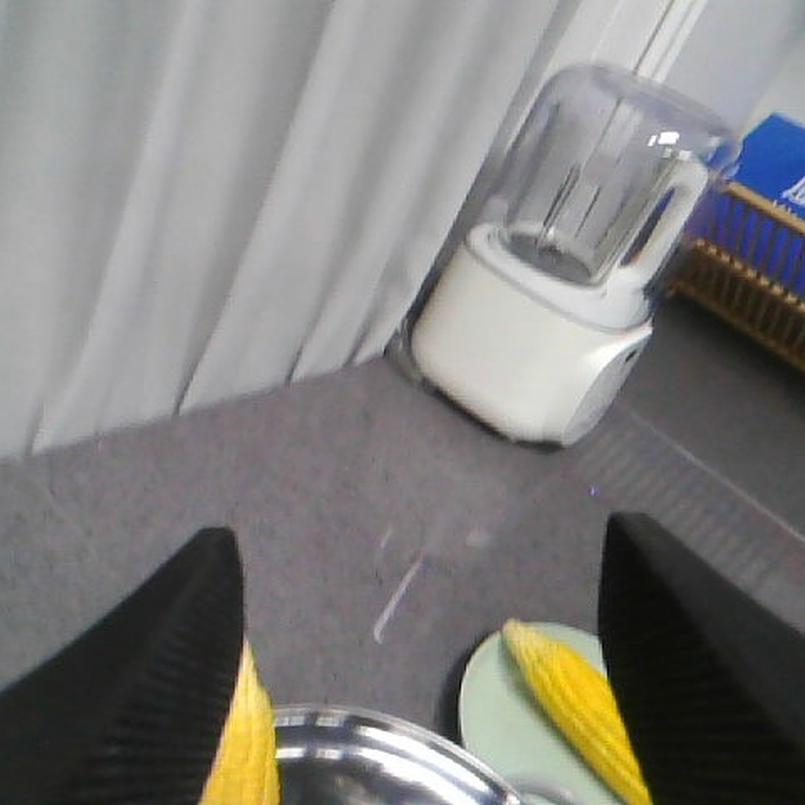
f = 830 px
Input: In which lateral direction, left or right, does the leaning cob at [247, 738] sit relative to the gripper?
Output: left
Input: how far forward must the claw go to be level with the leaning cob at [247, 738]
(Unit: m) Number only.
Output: 0.122
